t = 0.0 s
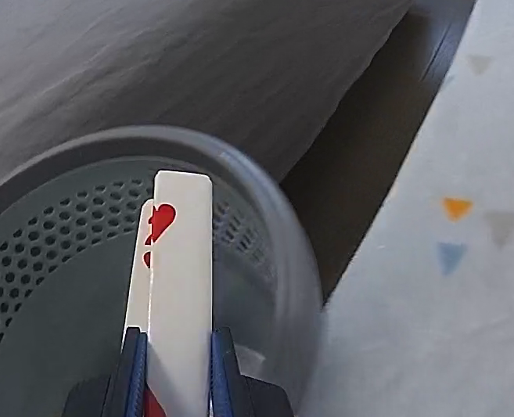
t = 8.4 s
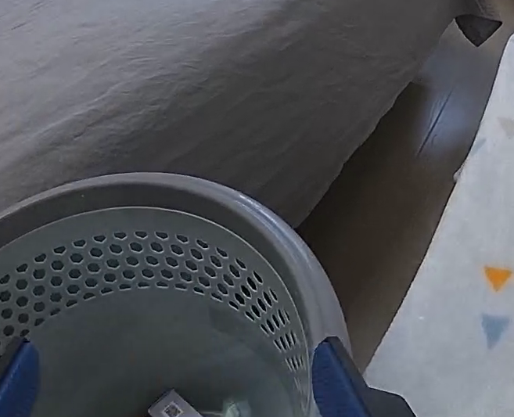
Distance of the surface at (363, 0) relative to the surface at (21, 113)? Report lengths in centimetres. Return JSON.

{"value_cm": 46}

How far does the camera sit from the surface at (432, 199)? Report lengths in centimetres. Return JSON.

{"value_cm": 93}

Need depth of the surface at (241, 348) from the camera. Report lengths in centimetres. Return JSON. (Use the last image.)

{"value_cm": 33}

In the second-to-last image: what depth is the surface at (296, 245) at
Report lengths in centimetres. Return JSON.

{"value_cm": 22}

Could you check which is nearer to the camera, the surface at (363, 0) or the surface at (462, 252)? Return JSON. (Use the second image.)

{"value": "surface at (462, 252)"}

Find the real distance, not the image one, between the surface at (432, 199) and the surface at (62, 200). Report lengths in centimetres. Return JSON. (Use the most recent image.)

{"value_cm": 81}

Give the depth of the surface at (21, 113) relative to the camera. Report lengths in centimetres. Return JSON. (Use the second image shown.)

{"value_cm": 36}

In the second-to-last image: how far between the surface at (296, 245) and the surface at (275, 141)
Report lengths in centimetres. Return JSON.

{"value_cm": 37}

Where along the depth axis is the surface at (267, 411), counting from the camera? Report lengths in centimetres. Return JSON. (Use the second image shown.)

{"value_cm": 35}

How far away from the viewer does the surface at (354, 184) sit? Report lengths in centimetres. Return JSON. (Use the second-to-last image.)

{"value_cm": 88}

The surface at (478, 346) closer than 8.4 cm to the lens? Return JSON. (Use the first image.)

{"value": false}

